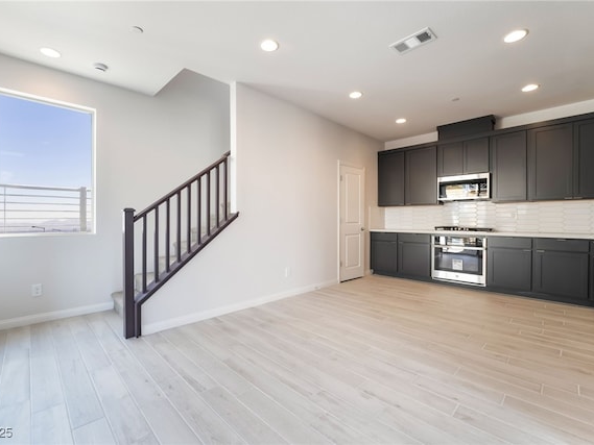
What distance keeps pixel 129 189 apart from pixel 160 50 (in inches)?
68.3

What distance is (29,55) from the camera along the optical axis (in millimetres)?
2753

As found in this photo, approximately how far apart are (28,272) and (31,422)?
2.05 metres

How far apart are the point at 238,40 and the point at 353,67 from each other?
1255mm

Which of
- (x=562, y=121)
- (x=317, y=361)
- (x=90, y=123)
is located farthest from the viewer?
(x=562, y=121)

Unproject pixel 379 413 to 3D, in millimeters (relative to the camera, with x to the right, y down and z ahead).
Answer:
(464, 1084, 1626)

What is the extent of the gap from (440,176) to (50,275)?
579cm

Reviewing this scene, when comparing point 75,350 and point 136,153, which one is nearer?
point 75,350

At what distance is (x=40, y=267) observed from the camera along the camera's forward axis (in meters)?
2.95

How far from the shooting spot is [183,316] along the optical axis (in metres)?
2.96

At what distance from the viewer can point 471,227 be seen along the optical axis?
16.3ft

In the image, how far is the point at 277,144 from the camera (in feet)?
12.9

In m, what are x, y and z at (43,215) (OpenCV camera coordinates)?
(-2.87, -0.09, 3.09)

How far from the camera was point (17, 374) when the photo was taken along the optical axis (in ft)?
6.36

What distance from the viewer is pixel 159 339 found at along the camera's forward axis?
2.58 metres

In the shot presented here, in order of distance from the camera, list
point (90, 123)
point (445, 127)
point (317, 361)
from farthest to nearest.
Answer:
point (445, 127)
point (90, 123)
point (317, 361)

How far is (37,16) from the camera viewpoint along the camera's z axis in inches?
85.9

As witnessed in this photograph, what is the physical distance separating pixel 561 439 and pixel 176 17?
144 inches

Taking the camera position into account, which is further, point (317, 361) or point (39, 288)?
point (39, 288)

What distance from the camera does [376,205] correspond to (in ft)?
19.6

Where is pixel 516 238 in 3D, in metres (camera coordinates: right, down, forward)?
(3.14, 0.22, 4.18)

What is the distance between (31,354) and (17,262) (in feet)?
3.83

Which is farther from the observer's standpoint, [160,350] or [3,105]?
[3,105]
